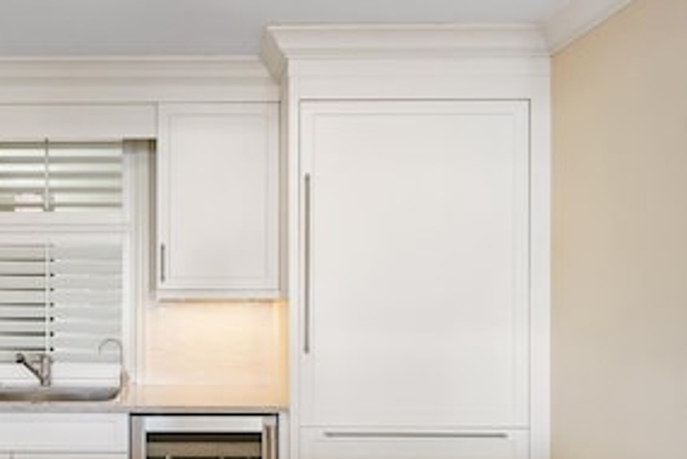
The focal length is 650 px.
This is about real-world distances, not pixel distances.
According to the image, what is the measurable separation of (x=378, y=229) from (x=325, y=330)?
49 centimetres

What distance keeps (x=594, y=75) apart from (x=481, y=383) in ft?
4.21

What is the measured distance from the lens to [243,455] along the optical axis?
2706 mm

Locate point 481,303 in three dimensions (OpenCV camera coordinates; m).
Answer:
(0.55, 0.33, 2.99)

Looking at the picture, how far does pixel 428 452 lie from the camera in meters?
2.87

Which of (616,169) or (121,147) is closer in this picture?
(616,169)

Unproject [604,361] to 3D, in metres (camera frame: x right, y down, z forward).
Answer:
(0.92, 0.51, 2.70)

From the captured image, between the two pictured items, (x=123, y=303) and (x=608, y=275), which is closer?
(x=608, y=275)

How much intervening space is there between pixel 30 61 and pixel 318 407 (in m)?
2.07

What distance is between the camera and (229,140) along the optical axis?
3.12 m

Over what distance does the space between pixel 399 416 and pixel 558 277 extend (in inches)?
34.5

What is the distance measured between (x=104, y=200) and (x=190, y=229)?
0.63 metres

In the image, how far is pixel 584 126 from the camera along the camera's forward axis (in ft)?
9.58

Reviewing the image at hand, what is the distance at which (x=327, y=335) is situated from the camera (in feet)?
9.31

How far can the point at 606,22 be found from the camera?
9.29ft

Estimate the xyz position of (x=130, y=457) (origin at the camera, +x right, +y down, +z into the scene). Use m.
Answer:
(-0.91, 0.99, 2.61)

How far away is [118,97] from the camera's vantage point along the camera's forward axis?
3029 millimetres

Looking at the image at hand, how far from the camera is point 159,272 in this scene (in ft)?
9.78

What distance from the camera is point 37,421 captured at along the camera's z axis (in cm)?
254

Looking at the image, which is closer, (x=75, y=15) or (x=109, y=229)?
(x=75, y=15)

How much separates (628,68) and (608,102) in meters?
0.14
